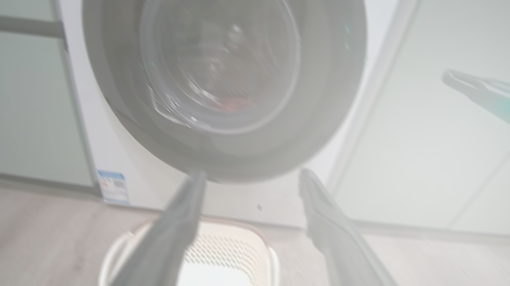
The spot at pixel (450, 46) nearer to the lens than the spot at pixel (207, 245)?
yes
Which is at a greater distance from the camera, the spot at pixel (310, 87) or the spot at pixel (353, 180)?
the spot at pixel (353, 180)
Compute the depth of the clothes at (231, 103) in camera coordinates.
approx. 0.544 metres
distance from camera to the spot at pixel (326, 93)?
approx. 0.418 metres
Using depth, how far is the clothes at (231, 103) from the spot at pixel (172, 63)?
approx. 0.145 metres
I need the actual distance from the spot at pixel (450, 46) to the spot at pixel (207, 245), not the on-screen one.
approx. 0.665 metres
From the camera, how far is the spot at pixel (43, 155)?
approx. 0.611 metres
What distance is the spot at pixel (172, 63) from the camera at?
approx. 0.507 metres
